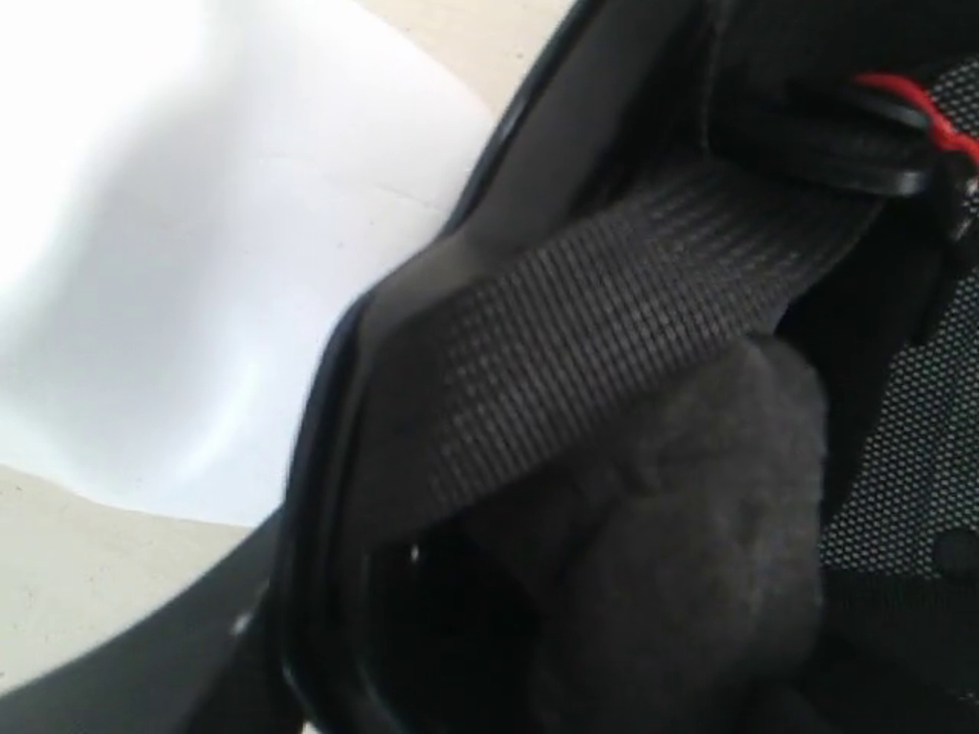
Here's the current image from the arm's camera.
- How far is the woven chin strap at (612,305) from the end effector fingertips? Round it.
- around 6 cm
